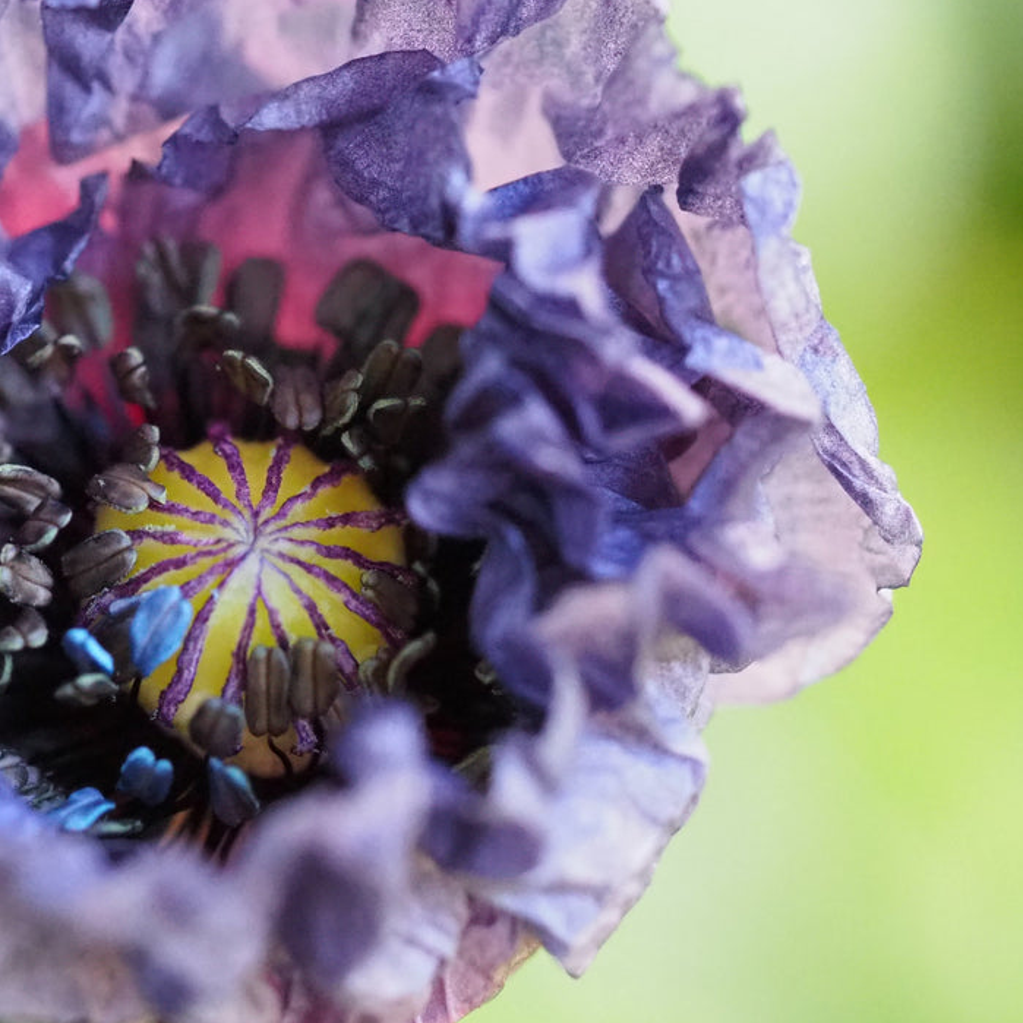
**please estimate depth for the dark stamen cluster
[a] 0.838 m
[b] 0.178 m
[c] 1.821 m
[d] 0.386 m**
[b] 0.178 m

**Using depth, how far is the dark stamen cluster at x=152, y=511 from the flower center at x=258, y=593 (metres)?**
0.009 m

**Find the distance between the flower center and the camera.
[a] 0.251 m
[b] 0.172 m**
[b] 0.172 m

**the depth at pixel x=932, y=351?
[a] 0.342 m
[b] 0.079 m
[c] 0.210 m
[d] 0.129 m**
[c] 0.210 m

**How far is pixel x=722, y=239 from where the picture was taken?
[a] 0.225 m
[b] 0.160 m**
[b] 0.160 m

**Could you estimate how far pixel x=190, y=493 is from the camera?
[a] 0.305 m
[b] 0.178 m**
[b] 0.178 m

